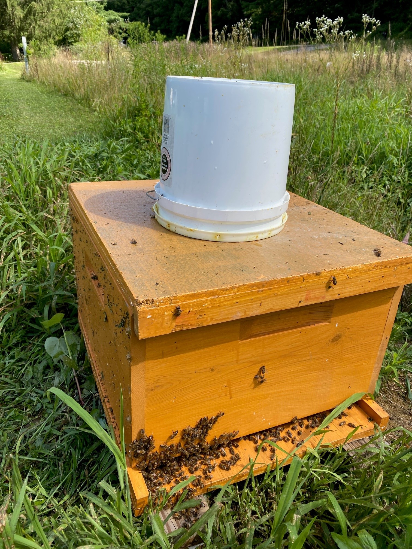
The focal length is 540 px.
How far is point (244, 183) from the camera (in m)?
0.814
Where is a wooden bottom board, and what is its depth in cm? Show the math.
Pixel: (248, 449)
Edges: (118, 436), (386, 425)
Size in the image = √((386 − 118)² + (436 − 425)²) = 268 px
Physical size ≈ 45.3 cm
Distance from the camera = focal length × physical size ÷ size in the image = 540 × 45.3 ÷ 268 = 91.3 cm
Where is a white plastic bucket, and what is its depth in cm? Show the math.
Pixel: (225, 158)
Edges: (217, 239), (232, 79)
Size in the image = √((232 − 217)² + (239 − 79)²) = 161 px
Physical size ≈ 24.2 cm
Distance from the camera = focal length × physical size ÷ size in the image = 540 × 24.2 ÷ 161 = 81.2 cm
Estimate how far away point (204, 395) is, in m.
0.821
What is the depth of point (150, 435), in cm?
80.5
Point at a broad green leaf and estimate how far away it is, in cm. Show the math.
Pixel: (91, 424)
Edges: (55, 387), (124, 469)
Size in the image = √((124 − 55)² + (469 − 387)²) = 107 px
Physical size ≈ 15.2 cm
Distance from the camera = focal length × physical size ÷ size in the image = 540 × 15.2 ÷ 107 = 76.7 cm
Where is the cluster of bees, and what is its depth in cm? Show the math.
Pixel: (210, 452)
Edges: (136, 466), (347, 415)
Size in the image = √((347 − 136)² + (466 − 415)²) = 217 px
Physical size ≈ 34.0 cm
Distance from the camera = focal length × physical size ÷ size in the image = 540 × 34.0 ÷ 217 = 84.6 cm
